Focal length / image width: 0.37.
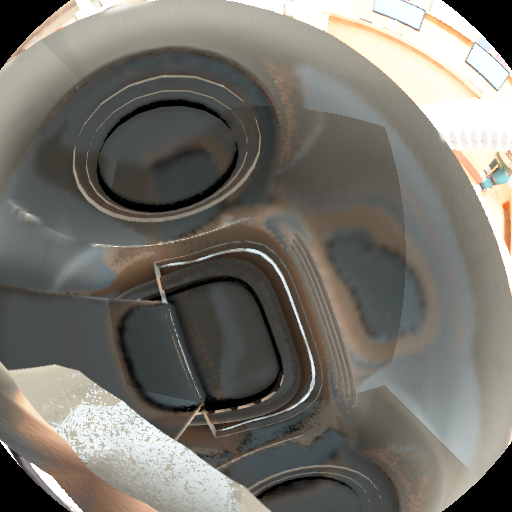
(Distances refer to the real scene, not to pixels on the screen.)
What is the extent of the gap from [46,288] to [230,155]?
0.978 feet

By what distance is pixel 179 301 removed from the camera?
0.294m

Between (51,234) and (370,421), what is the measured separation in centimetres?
33.0

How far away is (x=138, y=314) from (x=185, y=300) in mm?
109

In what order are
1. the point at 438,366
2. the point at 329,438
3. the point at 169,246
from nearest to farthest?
the point at 438,366
the point at 329,438
the point at 169,246

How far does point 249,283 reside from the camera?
0.854 feet

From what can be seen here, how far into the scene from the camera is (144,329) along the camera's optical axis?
0.613 ft

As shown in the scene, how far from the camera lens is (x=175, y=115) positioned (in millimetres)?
73

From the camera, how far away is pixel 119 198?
0.109 m

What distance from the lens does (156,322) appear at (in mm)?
217

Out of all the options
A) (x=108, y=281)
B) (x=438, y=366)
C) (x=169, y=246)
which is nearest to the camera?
(x=438, y=366)

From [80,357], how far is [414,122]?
0.635 feet

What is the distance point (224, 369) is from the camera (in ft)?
0.863

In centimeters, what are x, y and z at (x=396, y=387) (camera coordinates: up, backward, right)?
(-7.0, -6.5, 7.5)

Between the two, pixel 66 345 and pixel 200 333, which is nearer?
pixel 66 345

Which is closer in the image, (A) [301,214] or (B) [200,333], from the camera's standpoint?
(A) [301,214]

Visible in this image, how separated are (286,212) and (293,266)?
0.306 ft

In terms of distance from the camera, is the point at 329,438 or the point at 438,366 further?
the point at 329,438

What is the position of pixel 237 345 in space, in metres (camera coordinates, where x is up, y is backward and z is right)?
(-0.137, -0.270, -0.028)

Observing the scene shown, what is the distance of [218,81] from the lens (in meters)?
0.062

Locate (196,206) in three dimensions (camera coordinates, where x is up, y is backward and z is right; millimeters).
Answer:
(44, -161, -53)

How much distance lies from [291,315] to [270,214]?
14.6 centimetres

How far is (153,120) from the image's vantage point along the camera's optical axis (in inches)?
2.74
